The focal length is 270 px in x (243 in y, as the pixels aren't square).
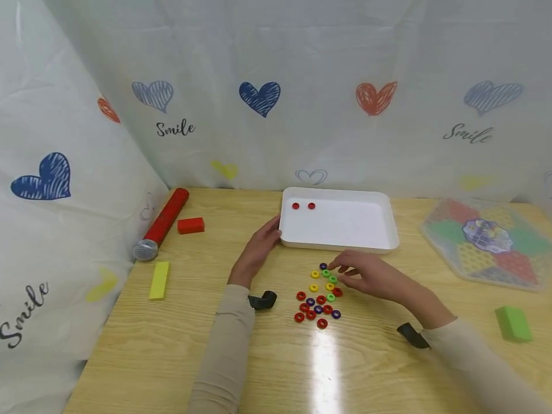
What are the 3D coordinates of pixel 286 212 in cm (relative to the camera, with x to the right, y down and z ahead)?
(2.6, 1.5, 71.3)

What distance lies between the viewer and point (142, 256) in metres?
0.60

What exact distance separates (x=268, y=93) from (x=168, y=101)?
7.84 inches

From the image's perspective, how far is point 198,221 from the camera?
2.195ft

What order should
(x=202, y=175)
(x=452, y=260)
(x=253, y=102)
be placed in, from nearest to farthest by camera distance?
(x=253, y=102)
(x=452, y=260)
(x=202, y=175)

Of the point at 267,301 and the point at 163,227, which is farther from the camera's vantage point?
the point at 163,227

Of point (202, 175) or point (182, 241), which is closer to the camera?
point (182, 241)

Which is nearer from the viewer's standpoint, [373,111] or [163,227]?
[373,111]

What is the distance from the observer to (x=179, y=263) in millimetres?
612

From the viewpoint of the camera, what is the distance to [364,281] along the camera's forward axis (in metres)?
0.47

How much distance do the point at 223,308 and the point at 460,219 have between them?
0.61 m

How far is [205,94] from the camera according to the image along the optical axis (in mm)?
514

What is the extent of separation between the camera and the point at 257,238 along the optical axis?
1.906 ft

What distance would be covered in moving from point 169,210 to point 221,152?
0.677 ft

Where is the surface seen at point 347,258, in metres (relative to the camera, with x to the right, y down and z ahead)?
(0.134, 0.107, 0.512)

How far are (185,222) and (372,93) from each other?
0.51 metres

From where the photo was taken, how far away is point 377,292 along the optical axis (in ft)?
1.49

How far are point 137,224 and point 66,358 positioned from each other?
0.936 feet

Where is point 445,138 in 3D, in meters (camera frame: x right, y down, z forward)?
(0.358, -0.160, 0.580)

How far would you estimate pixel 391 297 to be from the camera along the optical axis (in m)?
0.45

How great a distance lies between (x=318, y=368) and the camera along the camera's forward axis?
473 millimetres

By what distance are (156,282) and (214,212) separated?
240 mm

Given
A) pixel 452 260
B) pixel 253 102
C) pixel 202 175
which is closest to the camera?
pixel 253 102
